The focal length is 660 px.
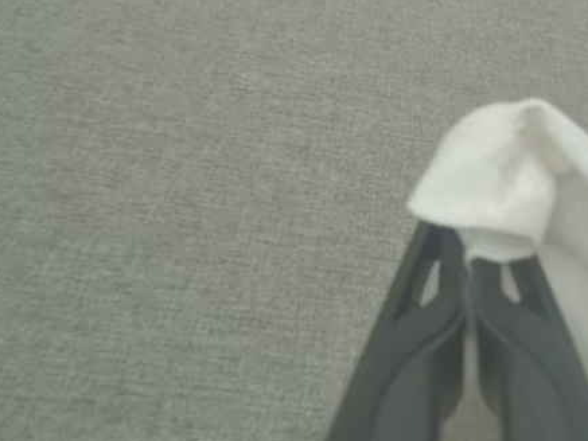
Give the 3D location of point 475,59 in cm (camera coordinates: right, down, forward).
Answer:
(7.4, -6.9, 27.2)

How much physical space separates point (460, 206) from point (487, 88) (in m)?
0.191

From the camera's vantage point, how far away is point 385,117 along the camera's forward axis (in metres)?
0.243

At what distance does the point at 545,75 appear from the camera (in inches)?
10.53

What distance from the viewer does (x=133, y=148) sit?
0.229 metres

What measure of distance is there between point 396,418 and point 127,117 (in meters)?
0.190

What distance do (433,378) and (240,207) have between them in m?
0.146

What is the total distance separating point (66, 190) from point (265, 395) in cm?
8.8

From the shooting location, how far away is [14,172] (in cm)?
22.1

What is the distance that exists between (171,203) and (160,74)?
0.206ft

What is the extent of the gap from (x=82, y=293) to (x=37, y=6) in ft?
0.461

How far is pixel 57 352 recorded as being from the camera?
0.183 meters

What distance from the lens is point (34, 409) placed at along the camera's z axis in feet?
0.570

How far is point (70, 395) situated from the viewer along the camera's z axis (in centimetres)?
17.6

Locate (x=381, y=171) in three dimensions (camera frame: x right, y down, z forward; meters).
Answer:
(0.028, -0.017, 0.225)

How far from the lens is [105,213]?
21.1 cm

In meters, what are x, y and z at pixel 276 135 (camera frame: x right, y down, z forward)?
(-0.006, -0.030, 0.236)

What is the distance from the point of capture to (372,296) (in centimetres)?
19.1
